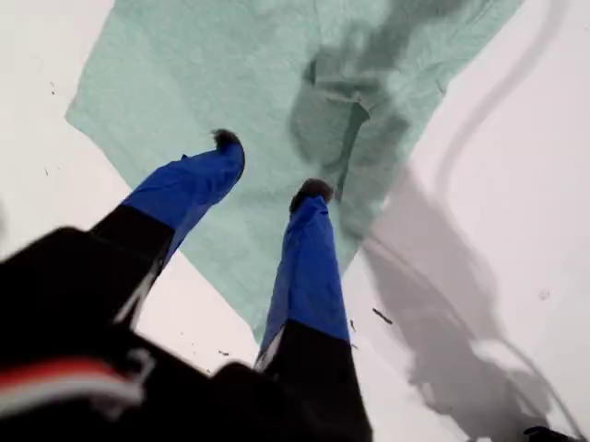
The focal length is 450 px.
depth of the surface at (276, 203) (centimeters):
32
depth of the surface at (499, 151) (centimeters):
25
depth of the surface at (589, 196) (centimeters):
24
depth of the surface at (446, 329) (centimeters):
29
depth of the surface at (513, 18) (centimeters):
23
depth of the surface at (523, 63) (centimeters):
23
